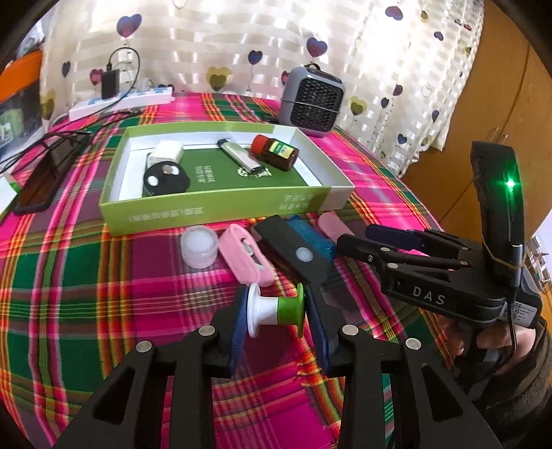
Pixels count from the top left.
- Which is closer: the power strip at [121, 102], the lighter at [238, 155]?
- The lighter.
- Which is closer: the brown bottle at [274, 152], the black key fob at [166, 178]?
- The black key fob.
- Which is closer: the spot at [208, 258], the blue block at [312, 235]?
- The spot at [208, 258].
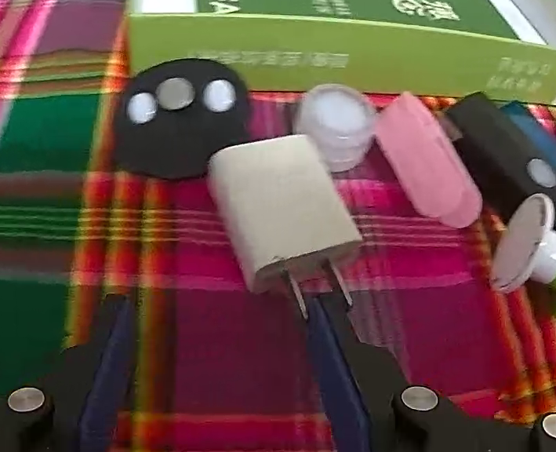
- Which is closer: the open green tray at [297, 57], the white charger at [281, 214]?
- The white charger.
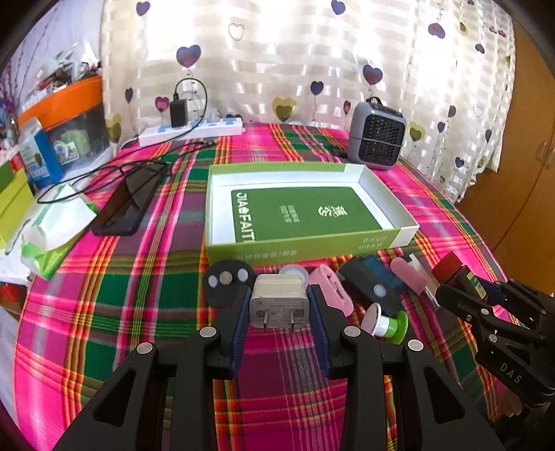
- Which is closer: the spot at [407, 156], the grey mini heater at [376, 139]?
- The grey mini heater at [376, 139].
